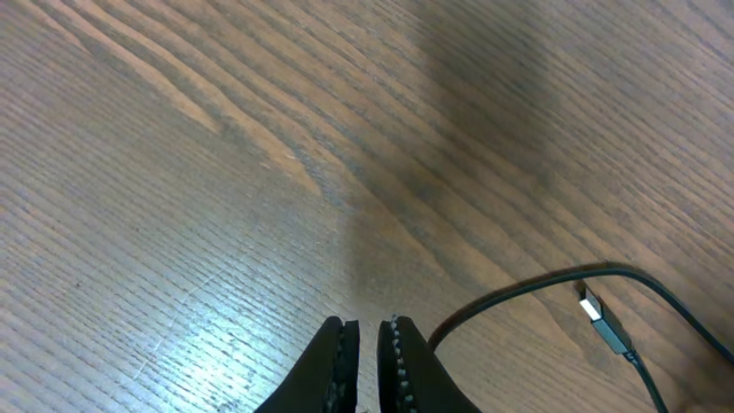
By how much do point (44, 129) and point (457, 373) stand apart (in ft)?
0.77

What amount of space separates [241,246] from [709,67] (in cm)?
27.7

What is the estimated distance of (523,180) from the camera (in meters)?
0.20

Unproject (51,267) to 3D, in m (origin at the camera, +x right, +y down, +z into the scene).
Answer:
(-0.151, 0.029, 0.174)

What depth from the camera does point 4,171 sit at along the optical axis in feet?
0.57

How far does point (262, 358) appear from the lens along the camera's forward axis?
18.0 centimetres

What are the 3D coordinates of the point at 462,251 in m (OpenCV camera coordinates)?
(0.048, 0.023, 0.192)

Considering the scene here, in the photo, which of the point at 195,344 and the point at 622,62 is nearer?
the point at 195,344

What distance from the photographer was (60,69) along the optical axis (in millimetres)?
180

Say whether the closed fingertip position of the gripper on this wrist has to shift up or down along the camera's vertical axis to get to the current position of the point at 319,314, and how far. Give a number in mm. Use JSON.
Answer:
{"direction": "down", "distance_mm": 20}

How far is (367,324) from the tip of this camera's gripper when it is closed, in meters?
0.09

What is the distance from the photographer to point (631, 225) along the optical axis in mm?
200

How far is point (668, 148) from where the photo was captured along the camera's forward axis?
0.674 ft

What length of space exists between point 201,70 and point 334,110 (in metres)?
0.07

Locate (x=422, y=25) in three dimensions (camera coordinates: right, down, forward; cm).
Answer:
(2.8, -9.6, 19.8)

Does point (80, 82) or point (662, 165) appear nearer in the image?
point (80, 82)

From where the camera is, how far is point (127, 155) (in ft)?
0.59

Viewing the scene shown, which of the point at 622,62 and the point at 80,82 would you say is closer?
the point at 80,82

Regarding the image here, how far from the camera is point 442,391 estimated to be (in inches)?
2.38

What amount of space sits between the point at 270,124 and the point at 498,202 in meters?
0.12

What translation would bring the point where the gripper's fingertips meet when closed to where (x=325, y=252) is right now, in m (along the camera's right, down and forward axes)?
(-0.021, -0.011, 0.090)

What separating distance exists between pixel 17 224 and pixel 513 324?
0.25 metres

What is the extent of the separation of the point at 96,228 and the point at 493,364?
20.7cm

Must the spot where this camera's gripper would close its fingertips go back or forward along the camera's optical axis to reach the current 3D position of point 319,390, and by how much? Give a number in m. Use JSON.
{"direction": "back", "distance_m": 0.034}

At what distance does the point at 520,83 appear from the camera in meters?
0.20
